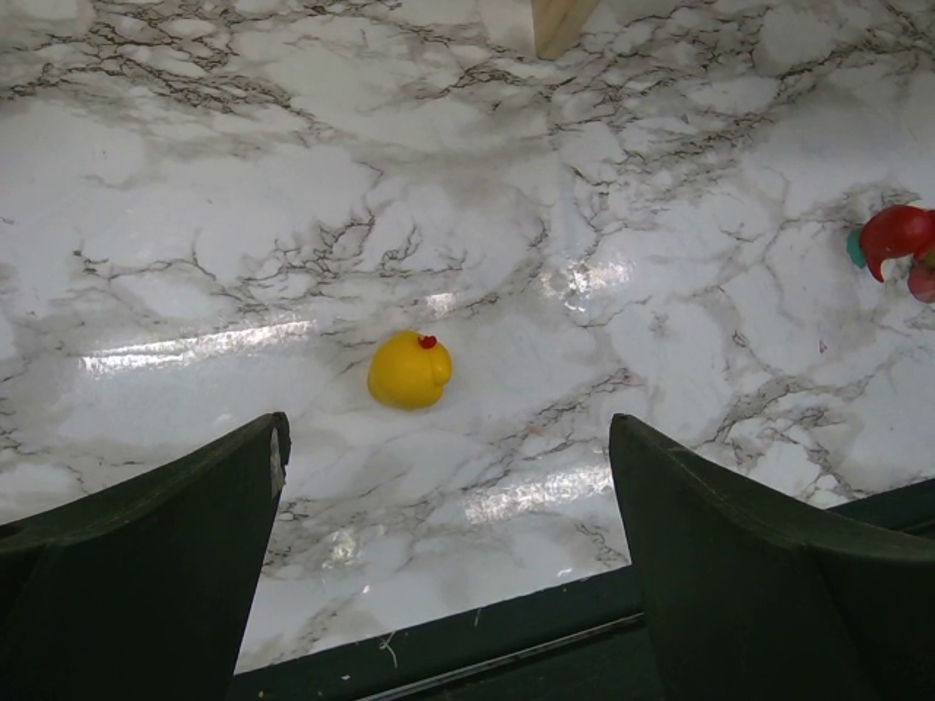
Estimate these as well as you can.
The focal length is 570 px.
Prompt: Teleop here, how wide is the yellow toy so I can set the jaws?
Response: 1.4 inches

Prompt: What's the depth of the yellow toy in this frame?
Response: 10.4 inches

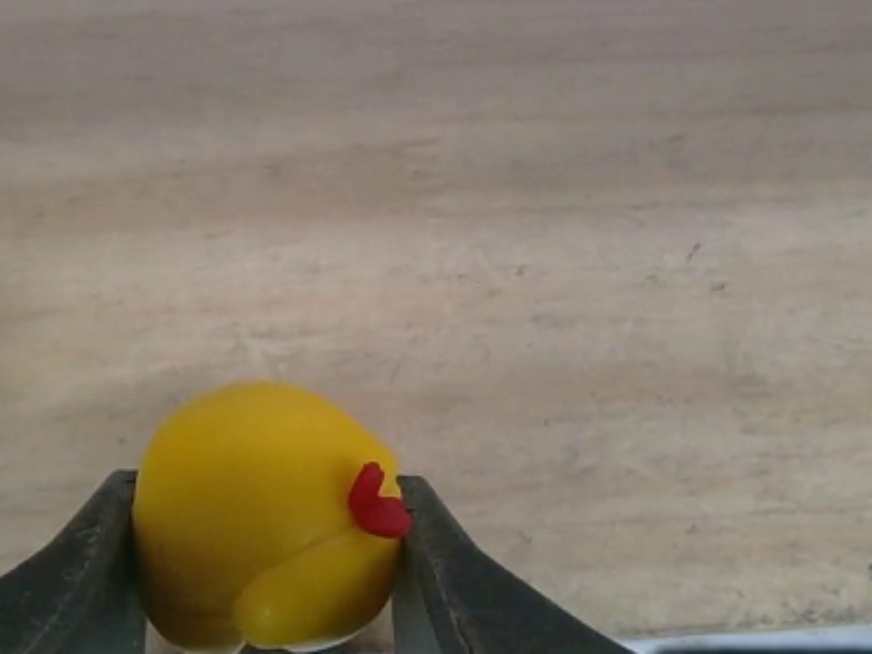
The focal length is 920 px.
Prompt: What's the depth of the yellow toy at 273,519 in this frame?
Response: 4.6 inches

